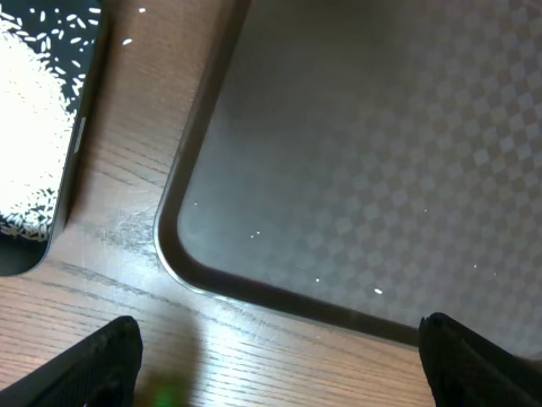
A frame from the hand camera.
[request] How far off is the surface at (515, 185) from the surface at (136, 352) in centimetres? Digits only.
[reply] 31.9
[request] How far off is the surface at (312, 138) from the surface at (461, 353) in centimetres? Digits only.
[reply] 21.0
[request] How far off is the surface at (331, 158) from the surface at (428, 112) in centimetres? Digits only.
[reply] 8.4
